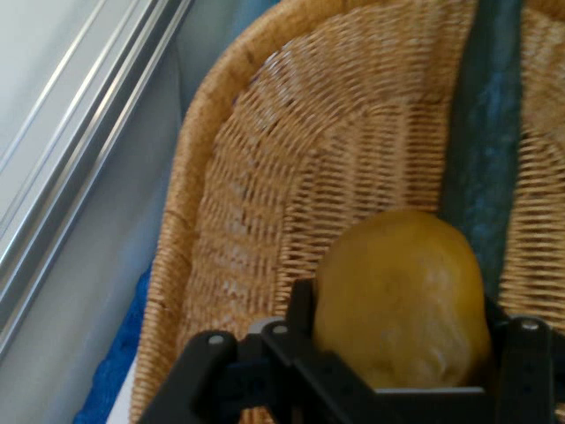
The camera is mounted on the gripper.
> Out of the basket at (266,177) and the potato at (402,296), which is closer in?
potato
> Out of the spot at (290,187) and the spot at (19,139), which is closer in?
spot at (290,187)
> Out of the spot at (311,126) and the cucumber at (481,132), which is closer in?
cucumber at (481,132)
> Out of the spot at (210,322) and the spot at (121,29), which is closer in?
spot at (210,322)
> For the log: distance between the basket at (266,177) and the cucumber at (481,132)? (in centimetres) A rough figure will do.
13
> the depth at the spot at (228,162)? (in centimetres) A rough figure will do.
31
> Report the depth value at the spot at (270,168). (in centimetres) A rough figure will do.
33
